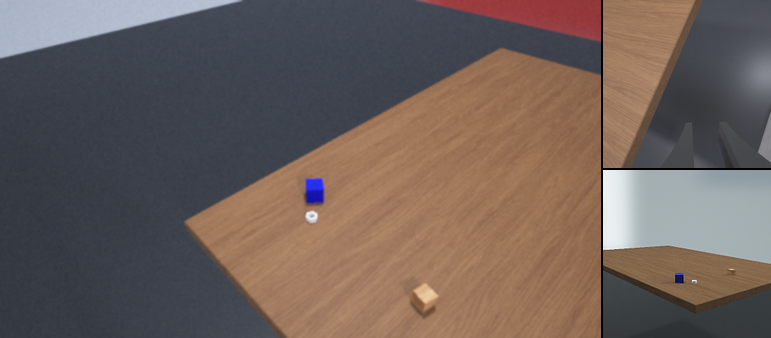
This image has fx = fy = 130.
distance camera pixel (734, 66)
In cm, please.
I'd say 115cm.
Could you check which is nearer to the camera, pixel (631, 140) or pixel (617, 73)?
It's pixel (631, 140).
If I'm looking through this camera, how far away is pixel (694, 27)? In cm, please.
Roughly 140cm.
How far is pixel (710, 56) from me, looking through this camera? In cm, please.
About 125cm from the camera.
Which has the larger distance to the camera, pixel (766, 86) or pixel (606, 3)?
Pixel (766, 86) is more distant.
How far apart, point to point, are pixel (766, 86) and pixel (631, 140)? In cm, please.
105cm or so.
